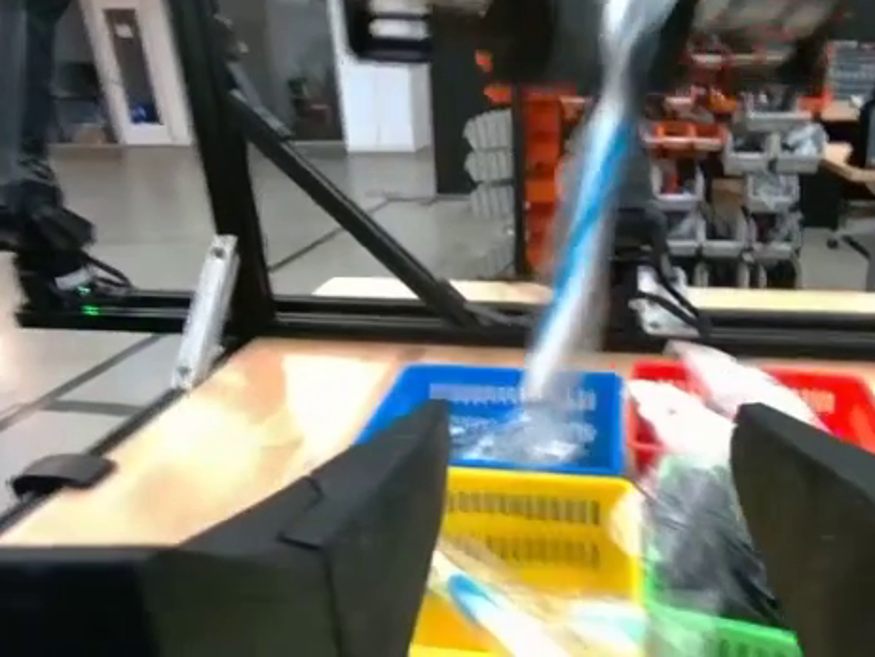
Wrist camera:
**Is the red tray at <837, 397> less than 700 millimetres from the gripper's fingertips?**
Yes

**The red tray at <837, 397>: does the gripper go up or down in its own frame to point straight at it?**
Down

